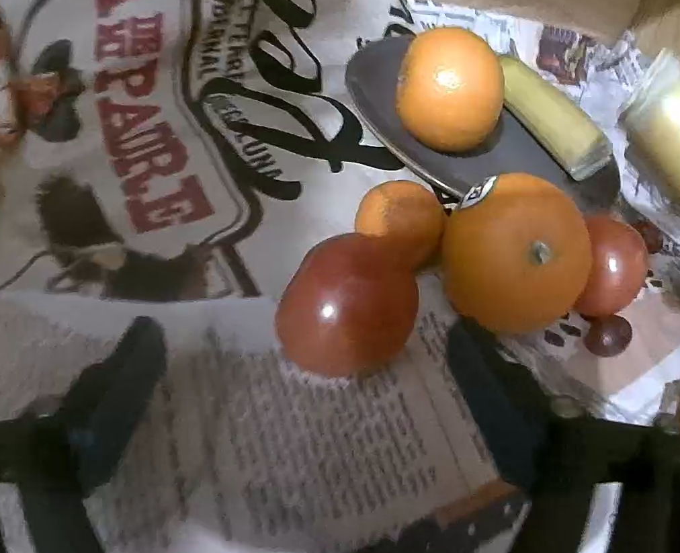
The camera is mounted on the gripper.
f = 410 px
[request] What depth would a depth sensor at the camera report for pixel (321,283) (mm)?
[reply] Around 123 mm.
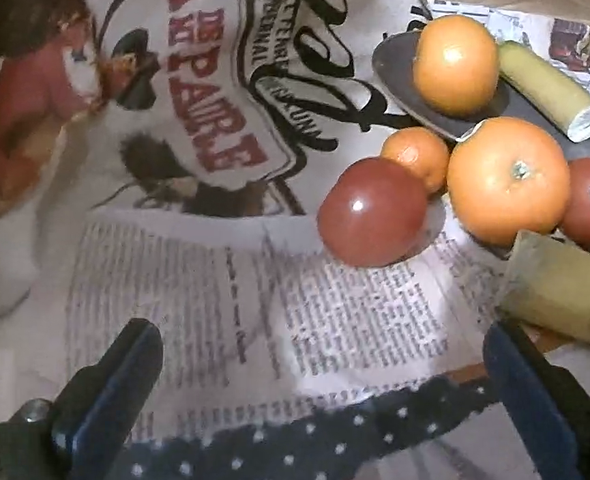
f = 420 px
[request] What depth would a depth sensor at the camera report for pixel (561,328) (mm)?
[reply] Around 147 mm.
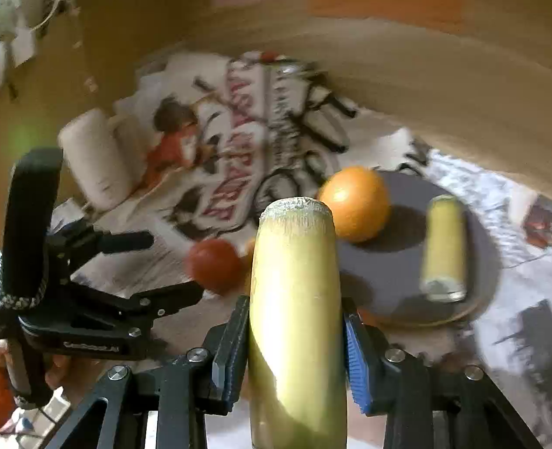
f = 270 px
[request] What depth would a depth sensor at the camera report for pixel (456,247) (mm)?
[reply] Around 183 mm.
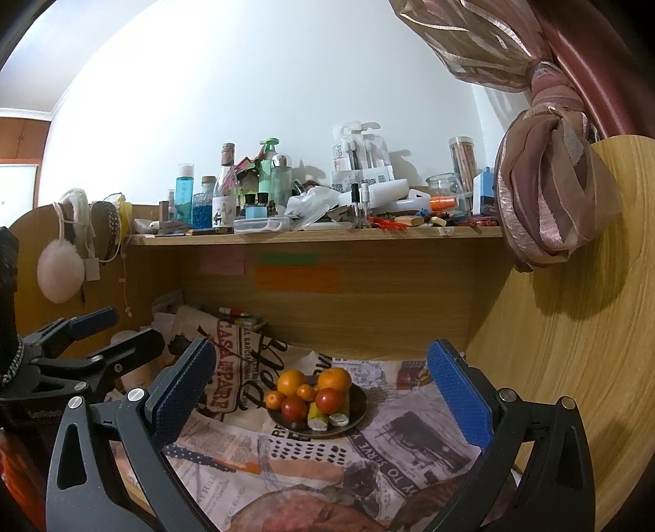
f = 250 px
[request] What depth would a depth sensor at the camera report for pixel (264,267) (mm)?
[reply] Around 609 mm.
